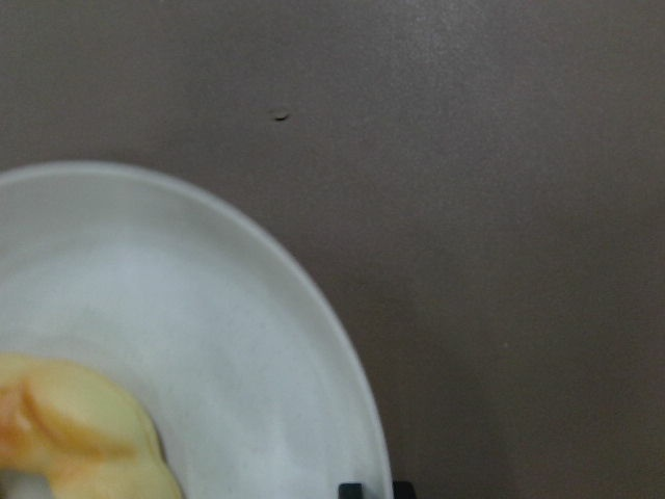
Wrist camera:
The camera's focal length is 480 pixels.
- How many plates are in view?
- There is one plate.
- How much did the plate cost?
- I can't tell the plate's price from the photo.
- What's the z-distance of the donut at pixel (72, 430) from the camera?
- 15 cm
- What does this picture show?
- It shows part of a white plate holding a pale yellow and orange-brown item that looks like bread or a pastry, on a plain grey-brown surface.
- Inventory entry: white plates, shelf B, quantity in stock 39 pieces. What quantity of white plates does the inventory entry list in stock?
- The entry lists 39 pieces in stock.
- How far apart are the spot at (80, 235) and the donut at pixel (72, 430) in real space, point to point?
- 6 cm
